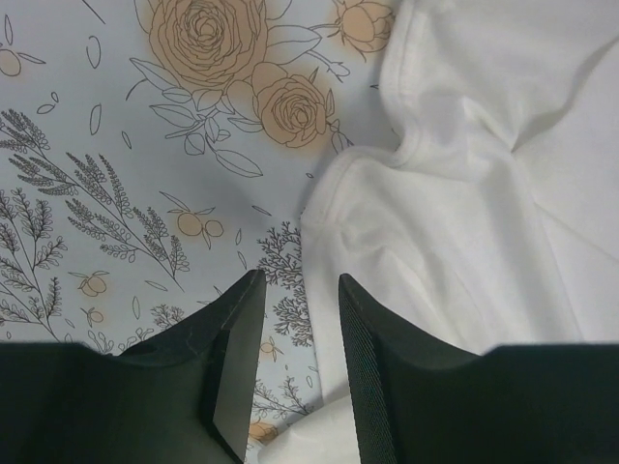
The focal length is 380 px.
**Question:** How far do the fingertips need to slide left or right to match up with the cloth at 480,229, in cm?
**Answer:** right 7.7 centimetres

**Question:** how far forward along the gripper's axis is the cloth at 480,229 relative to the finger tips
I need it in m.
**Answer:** around 0.024 metres

